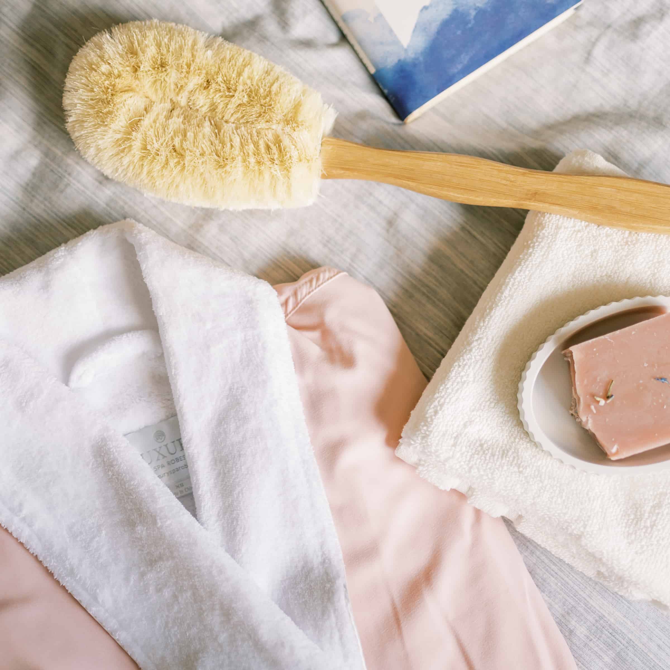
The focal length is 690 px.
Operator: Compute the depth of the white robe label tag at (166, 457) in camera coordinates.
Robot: Relative to the camera, the white robe label tag at (166, 457) sits at a depth of 365 mm.
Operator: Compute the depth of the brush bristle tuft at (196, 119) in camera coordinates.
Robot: Relative to the camera, the brush bristle tuft at (196, 119) sits at a depth of 348 mm.
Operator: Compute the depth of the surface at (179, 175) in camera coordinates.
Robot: Relative to the camera, the surface at (179, 175) sits at a depth of 345 mm.
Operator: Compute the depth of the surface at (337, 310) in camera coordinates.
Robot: Relative to the camera, the surface at (337, 310) sits at a depth of 379 mm.
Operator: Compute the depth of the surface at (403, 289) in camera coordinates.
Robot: Relative to the camera, the surface at (403, 289) sits at a depth of 405 mm.
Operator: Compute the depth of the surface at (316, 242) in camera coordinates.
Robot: Relative to the camera, the surface at (316, 242) sits at a depth of 404 mm.
